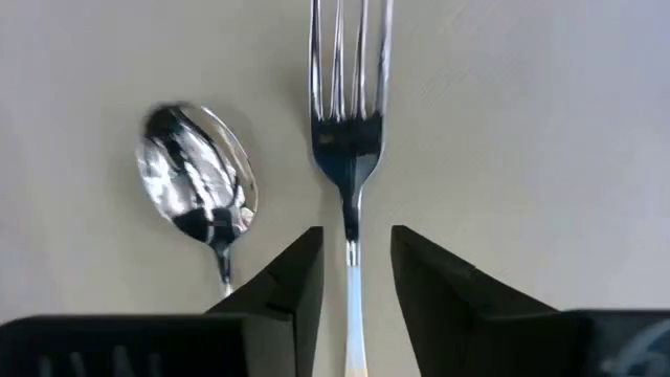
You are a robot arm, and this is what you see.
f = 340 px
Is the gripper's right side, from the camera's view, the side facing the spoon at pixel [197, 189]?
no
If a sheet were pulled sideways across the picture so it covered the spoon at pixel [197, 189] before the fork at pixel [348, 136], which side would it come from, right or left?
left
